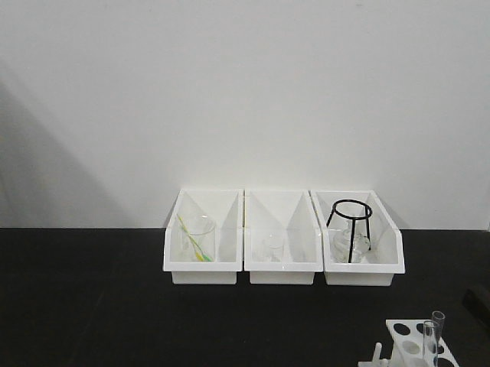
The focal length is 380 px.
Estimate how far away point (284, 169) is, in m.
0.90
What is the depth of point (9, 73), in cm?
80.7
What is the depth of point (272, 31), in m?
0.78
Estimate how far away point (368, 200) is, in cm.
90.6
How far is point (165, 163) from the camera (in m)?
0.89
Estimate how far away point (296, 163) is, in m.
0.89
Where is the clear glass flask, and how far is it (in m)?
(341, 245), 0.875 m
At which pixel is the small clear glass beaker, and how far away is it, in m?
(272, 248), 0.875 m
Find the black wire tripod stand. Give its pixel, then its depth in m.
(349, 199), 0.910 m
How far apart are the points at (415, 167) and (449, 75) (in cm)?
21.8
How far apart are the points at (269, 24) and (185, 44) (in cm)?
17.8
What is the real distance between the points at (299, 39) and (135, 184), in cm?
50.4
